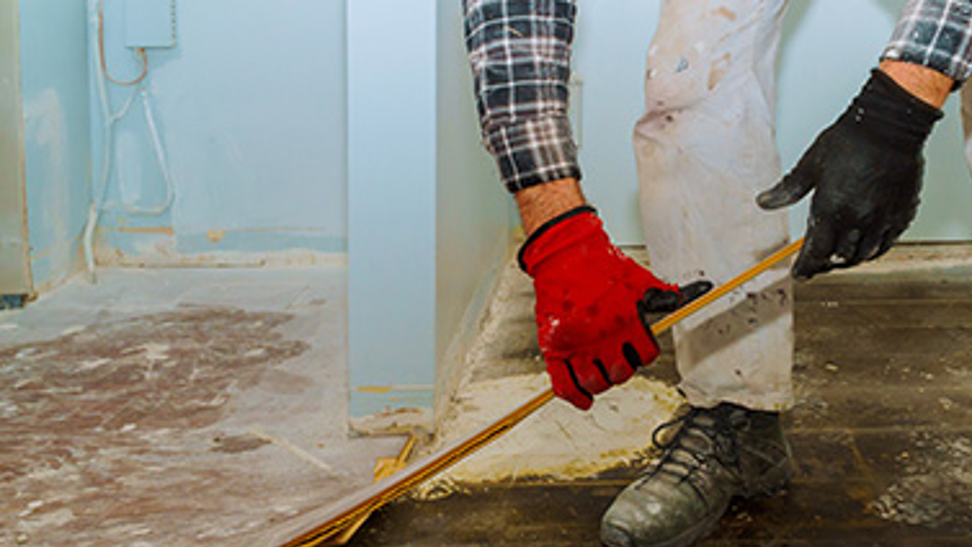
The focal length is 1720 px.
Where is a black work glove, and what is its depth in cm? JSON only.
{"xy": [859, 179], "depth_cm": 144.7}
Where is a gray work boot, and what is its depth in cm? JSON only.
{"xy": [697, 478], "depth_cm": 174.3}
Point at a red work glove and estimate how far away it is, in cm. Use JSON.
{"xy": [591, 305], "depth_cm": 148.7}
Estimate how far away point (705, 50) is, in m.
1.698
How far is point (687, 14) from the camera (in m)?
1.700
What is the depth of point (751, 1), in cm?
168.3
